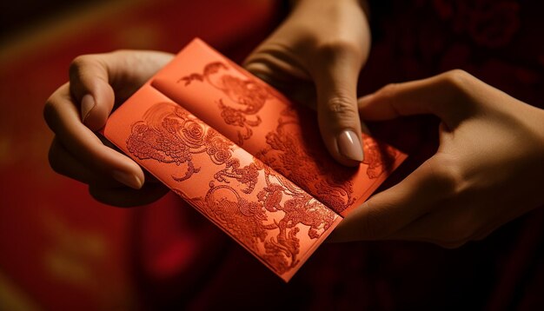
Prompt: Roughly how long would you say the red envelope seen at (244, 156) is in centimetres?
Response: Roughly 15.5 cm

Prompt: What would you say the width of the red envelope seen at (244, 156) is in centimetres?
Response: Roughly 9.1 cm

